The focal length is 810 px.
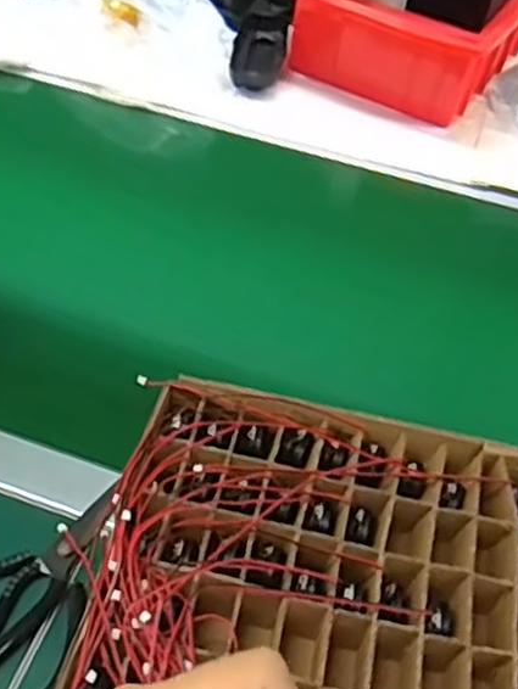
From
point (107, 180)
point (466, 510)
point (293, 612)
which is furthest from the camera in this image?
point (107, 180)

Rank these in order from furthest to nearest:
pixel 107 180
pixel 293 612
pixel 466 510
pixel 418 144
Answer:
pixel 107 180 > pixel 418 144 > pixel 466 510 > pixel 293 612

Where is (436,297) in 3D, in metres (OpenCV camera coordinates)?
(0.219, -0.055, 1.047)

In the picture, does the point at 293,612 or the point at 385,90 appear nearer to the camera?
the point at 293,612

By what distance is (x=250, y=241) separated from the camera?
1.06 m

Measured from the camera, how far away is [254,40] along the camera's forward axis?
2.974 feet

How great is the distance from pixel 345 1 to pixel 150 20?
0.20 meters

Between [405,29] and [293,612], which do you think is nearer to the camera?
[293,612]

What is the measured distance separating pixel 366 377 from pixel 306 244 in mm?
193

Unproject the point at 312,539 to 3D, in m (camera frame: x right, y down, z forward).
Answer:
(0.030, 0.110, 0.449)

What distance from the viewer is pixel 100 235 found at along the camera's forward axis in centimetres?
104.2

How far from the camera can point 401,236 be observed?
103.9 cm

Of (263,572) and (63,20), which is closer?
(263,572)

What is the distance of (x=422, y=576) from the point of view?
0.44 metres

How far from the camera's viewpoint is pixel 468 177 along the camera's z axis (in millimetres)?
780

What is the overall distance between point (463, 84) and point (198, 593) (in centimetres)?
60.2

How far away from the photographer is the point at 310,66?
889mm

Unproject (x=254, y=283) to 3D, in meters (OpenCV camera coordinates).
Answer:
(-0.008, -0.078, 1.078)

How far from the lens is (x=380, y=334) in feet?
3.53

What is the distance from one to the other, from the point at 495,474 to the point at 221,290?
2.056 feet

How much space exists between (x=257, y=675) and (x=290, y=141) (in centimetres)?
68.0

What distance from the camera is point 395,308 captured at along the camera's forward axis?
3.495 feet

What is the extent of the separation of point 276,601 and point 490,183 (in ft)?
1.62
